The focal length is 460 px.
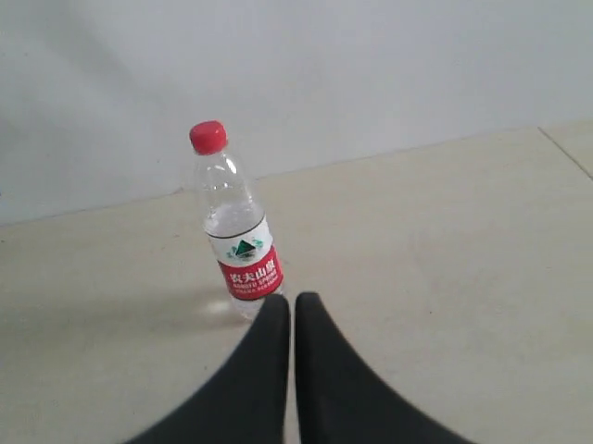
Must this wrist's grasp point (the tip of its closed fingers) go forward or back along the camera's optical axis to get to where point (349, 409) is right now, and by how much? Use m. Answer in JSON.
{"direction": "back", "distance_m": 0.053}

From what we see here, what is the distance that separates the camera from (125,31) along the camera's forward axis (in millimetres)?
606

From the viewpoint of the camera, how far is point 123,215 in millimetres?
749

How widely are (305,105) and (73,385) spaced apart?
46.4 centimetres

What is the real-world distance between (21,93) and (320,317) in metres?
0.701

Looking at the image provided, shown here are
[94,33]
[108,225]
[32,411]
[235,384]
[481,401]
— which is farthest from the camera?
[108,225]

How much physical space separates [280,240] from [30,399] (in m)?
0.332

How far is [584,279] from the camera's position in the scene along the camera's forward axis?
1.554 ft

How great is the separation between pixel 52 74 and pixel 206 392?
2.236ft

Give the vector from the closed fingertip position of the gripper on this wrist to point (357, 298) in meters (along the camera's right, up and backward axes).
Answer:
(0.070, -0.076, -0.392)

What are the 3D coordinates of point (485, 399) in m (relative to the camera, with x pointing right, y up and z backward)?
(0.163, -0.169, -0.395)

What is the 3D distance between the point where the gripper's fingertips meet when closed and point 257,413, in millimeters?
54

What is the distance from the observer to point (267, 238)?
469 millimetres

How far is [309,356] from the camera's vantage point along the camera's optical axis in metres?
0.085

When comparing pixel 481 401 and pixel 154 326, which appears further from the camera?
pixel 154 326

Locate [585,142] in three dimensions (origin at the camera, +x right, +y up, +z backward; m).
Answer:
(0.418, 0.086, -0.664)

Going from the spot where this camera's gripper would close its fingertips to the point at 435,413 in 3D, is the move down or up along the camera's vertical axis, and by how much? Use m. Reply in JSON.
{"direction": "down", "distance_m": 0.149}

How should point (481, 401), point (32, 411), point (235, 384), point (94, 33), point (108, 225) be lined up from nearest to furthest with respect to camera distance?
point (235, 384), point (481, 401), point (32, 411), point (94, 33), point (108, 225)

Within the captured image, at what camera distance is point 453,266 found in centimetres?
52.2

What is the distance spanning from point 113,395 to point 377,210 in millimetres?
388

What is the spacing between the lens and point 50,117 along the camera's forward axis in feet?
2.223

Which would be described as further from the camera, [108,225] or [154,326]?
[108,225]

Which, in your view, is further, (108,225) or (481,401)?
(108,225)

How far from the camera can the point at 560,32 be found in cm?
63.1

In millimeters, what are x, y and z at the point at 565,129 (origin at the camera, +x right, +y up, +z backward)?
(413, 112, -705)

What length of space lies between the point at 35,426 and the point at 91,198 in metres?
0.397

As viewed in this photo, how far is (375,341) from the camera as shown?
46.2cm
